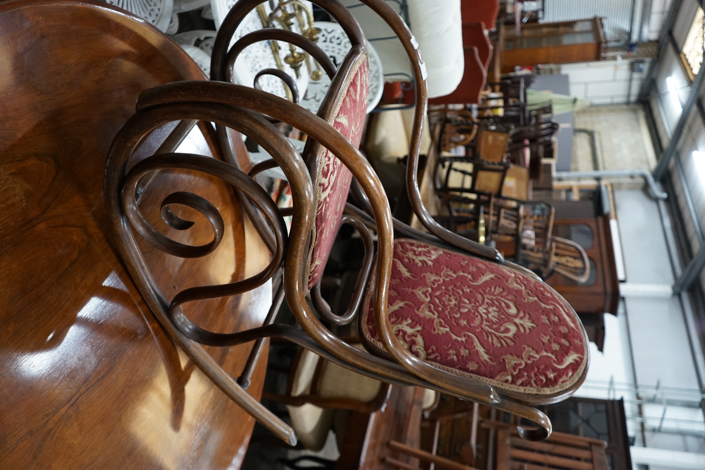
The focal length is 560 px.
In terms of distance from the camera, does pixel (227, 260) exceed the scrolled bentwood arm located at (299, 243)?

yes

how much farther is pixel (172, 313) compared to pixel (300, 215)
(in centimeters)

20.2

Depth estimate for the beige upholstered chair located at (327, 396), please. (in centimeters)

225.5

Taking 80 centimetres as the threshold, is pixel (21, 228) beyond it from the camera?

yes

